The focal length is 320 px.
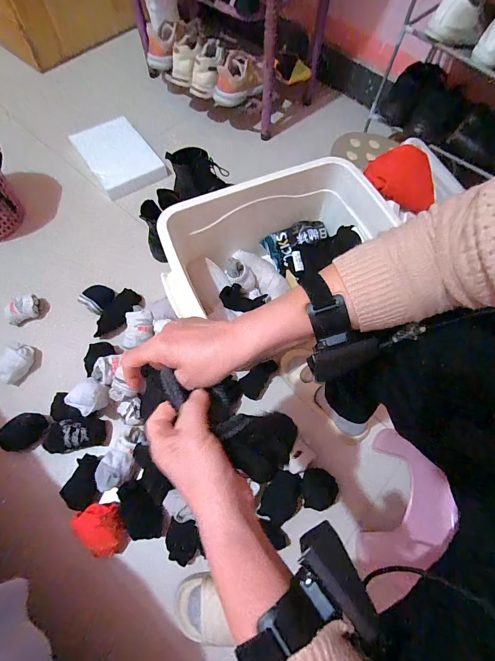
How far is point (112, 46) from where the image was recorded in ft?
4.50

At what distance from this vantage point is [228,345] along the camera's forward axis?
31.6cm

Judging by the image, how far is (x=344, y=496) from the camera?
0.68 metres

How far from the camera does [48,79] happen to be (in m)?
1.41

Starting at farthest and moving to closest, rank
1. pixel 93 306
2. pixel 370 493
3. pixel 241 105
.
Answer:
pixel 241 105
pixel 93 306
pixel 370 493

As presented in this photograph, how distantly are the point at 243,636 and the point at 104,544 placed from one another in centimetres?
53.8

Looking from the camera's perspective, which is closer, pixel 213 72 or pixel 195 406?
pixel 195 406

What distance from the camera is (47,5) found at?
123.7 centimetres

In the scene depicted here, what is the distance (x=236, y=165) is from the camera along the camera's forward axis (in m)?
1.74

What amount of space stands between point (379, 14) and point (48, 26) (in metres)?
1.23

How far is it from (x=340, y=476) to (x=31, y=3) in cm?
188.1

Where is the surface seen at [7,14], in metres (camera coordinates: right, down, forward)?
(-0.866, -1.138, 1.206)

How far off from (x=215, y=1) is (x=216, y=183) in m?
0.45

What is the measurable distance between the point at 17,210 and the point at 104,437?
0.70 meters

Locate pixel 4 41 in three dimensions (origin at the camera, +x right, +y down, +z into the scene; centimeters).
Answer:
(-94.6, -112.7, 130.2)

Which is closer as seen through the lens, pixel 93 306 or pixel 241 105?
pixel 93 306

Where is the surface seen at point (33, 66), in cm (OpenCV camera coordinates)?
(-88.9, -109.6, 138.6)

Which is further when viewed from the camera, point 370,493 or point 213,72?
point 213,72

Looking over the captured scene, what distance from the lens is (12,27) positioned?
124.5 cm

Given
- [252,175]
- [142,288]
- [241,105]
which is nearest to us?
[142,288]

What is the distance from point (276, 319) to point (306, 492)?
51.3cm

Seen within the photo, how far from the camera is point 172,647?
577mm

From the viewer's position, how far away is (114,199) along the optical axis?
1041mm
